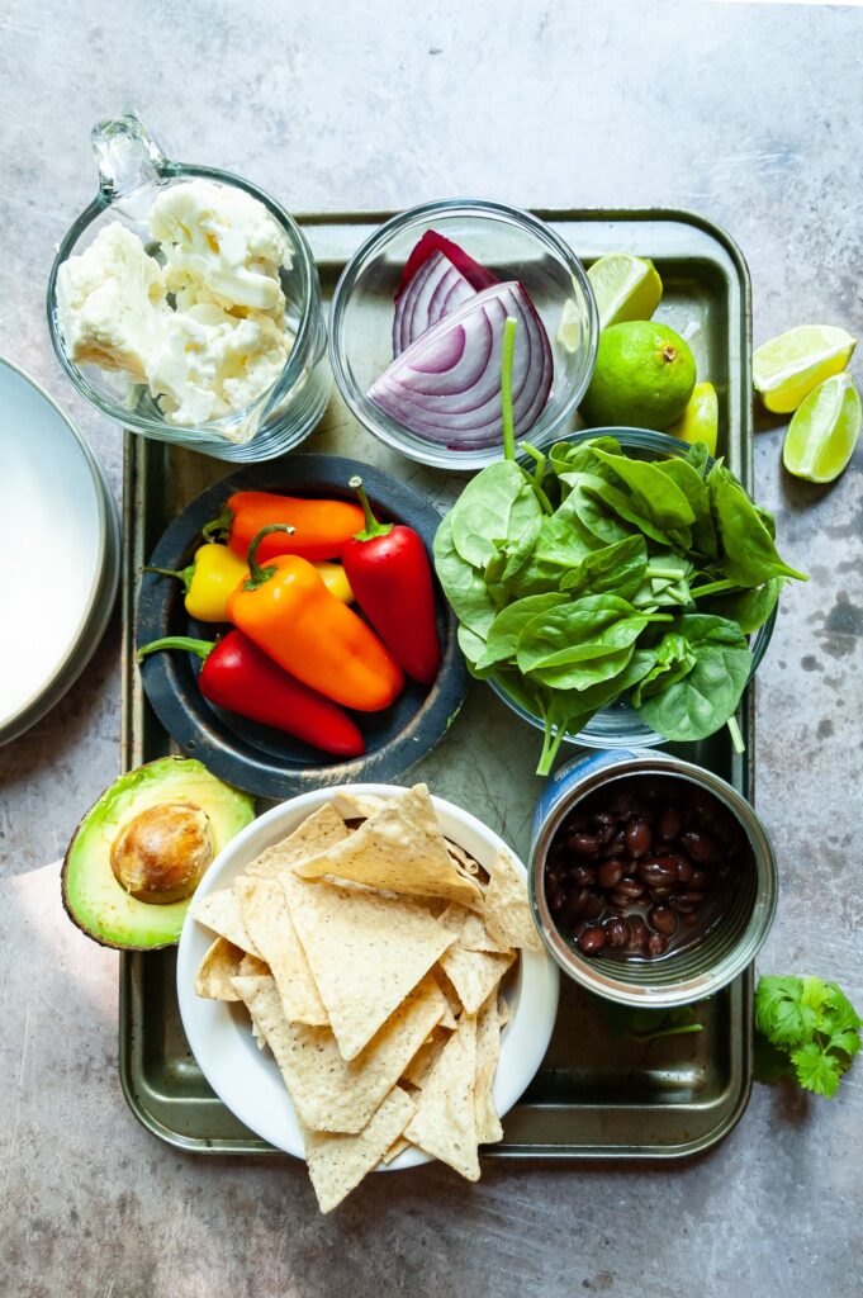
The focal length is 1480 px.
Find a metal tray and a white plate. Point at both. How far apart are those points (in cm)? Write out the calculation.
Metal tray: at (483, 763), depth ≈ 50.2 cm
White plate: at (260, 1067), depth ≈ 48.1 cm
Gap across the image ≈ 12.2 cm
Depth gap = 50.2 - 48.1 = 2.1 cm
Distance = sqrt(gap across the image^2 + depth gap^2) = sqrt(12.2^2 + 2.1^2) = 12.4 cm
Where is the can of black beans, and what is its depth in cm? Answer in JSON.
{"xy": [650, 876], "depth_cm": 45.7}
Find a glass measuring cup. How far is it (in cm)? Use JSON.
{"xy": [299, 287], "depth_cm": 46.8}
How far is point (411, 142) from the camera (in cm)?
54.6
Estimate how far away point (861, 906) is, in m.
0.53
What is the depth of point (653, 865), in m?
0.46
